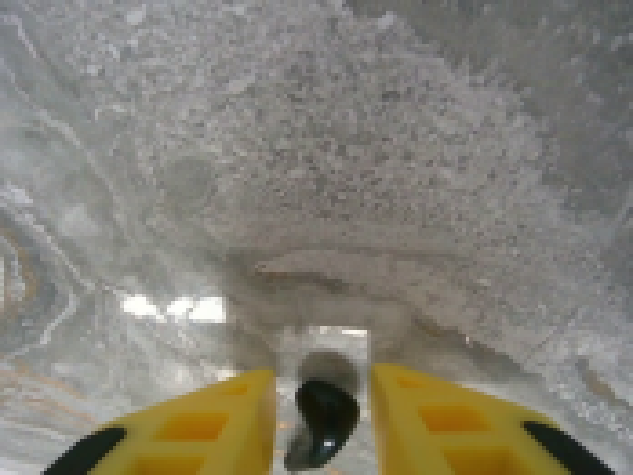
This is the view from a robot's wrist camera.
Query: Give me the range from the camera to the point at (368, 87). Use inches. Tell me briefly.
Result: Maybe 2.9 inches.
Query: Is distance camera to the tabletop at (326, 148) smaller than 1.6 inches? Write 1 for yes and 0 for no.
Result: 0
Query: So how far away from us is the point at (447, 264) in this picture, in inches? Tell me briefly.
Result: Roughly 3.4 inches from the viewpoint.
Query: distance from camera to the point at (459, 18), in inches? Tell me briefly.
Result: That's 2.7 inches.
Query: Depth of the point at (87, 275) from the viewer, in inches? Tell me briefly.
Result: Its depth is about 3.7 inches.
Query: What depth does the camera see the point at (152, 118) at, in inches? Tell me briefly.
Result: Looks like 3.1 inches.
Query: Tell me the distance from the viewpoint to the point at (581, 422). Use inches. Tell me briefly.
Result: Close to 3.9 inches.
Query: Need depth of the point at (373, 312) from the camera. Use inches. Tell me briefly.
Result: About 3.6 inches.
